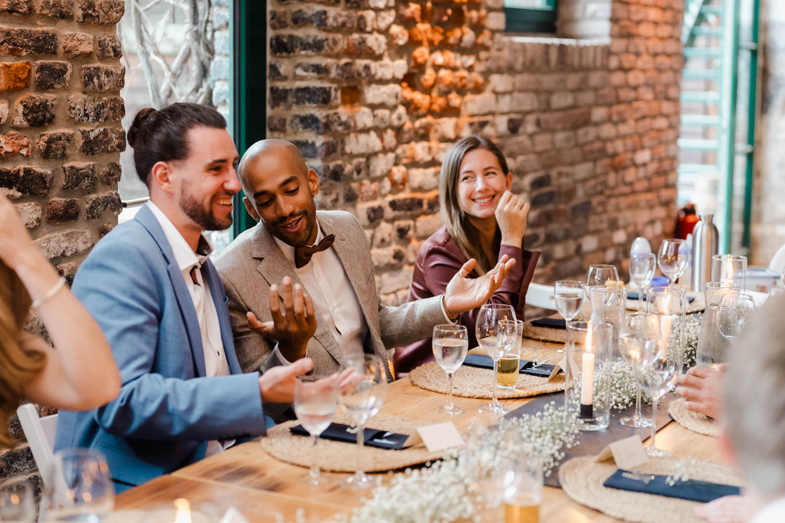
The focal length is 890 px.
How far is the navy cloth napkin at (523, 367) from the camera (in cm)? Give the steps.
Edge pixels: (464, 359), (552, 370)
Physical size ≈ 24.1 cm
Size in the image = √((552 − 464)² + (370 − 359)²) = 89 px
Depth = focal length × physical size / size in the image = 890 × 24.1 / 89 = 241.0 cm
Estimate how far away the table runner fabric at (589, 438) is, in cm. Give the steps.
Edge pixels: (544, 483), (668, 412)
Physical size ≈ 30.4 cm
Size in the image = √((668 − 544)² + (483 − 412)²) = 143 px
Depth = focal length × physical size / size in the image = 890 × 30.4 / 143 = 189.2 cm
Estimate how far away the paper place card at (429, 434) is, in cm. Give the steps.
Edge pixels: (403, 446), (460, 435)
Physical size ≈ 11.3 cm
Size in the image = √((460 − 403)² + (446 − 435)²) = 58 px
Depth = focal length × physical size / size in the image = 890 × 11.3 / 58 = 173.4 cm
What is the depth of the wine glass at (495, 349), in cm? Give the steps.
Edge pixels: (496, 303), (496, 414)
Physical size ≈ 26.0 cm
Size in the image = 414 − 303 = 111 px
Depth = focal length × physical size / size in the image = 890 × 26.0 / 111 = 208.5 cm
